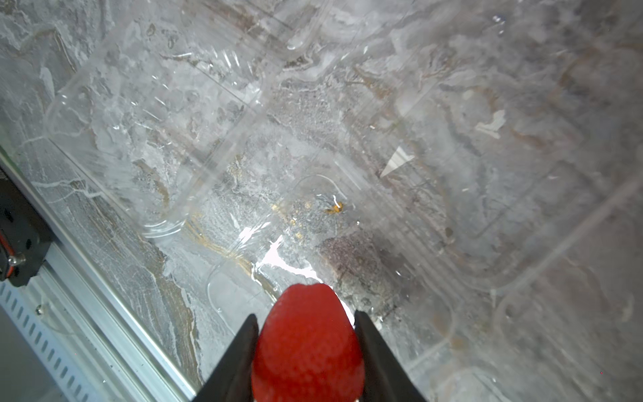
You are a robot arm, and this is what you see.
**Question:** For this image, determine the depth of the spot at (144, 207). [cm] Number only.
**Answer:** 18.0

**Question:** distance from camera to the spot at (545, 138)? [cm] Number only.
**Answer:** 11.2

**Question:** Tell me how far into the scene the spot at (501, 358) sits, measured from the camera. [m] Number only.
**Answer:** 0.124

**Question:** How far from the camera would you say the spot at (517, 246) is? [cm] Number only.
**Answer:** 11.8

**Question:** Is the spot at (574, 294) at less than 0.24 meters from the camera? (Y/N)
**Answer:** Y

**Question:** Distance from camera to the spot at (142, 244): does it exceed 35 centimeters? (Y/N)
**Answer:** N

